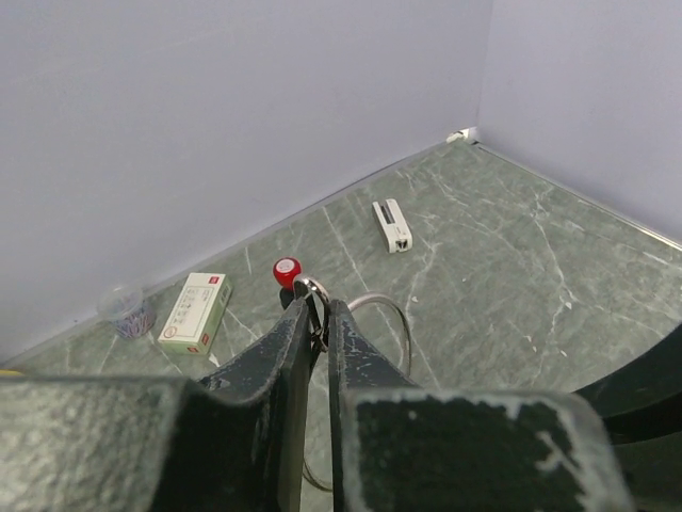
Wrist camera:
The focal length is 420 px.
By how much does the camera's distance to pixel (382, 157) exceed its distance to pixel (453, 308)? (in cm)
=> 23.6 centimeters
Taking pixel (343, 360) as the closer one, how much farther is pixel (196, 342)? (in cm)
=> 42.3 centimeters
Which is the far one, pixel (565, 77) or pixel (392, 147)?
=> pixel (392, 147)
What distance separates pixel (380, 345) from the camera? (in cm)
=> 52.0 centimeters
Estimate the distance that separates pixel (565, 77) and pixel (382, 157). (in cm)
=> 32.2 centimeters
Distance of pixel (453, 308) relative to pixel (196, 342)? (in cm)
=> 32.9 centimeters
